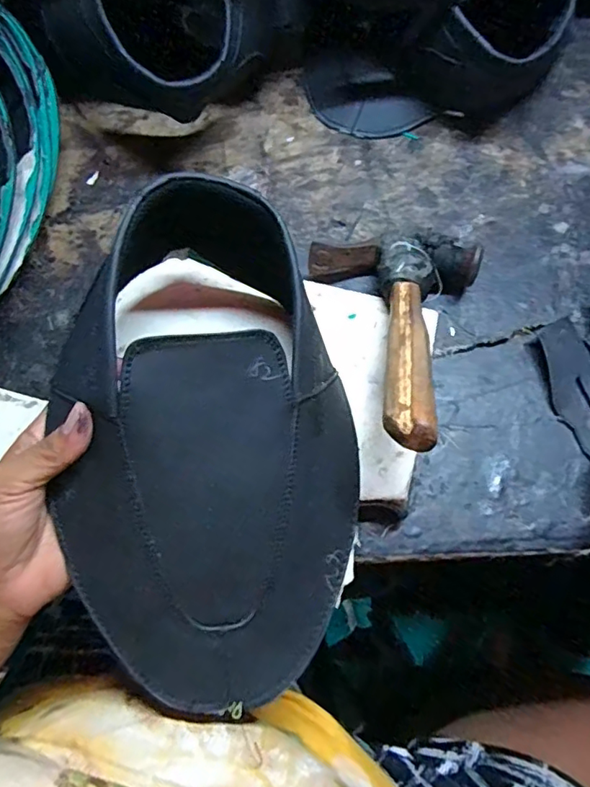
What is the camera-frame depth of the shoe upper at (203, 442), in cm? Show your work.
Opposite edges: (203, 173), (203, 715)
True size across the view ≈ 28.7 cm
Size in the image = 715 - 173 = 542 px
Focal length ≈ 540 px
Distance = focal length * true size / size in the image = 540 * 28.7 / 542 = 28.6 cm
